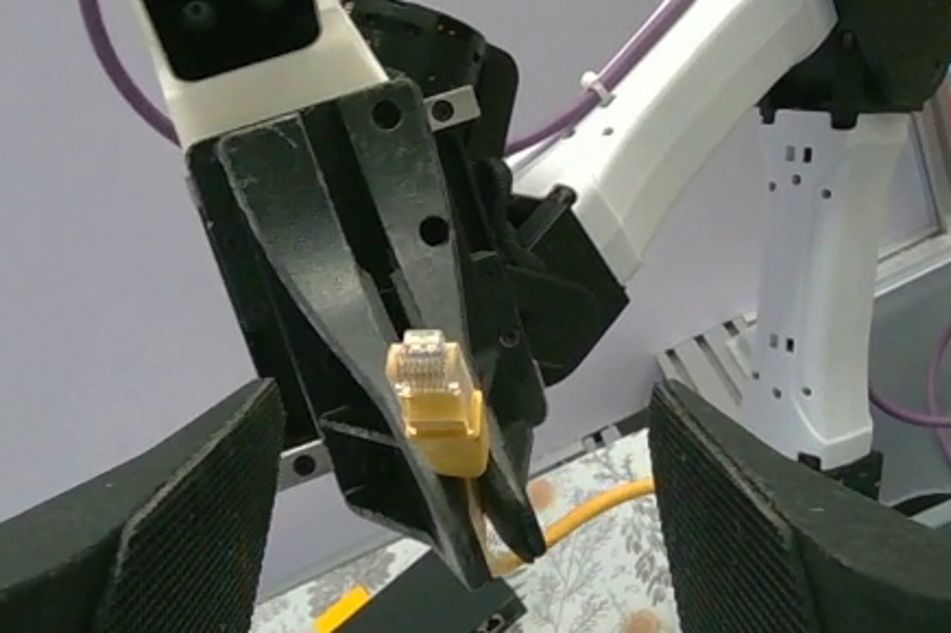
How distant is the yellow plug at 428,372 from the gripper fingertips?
Close to 0.3 in.

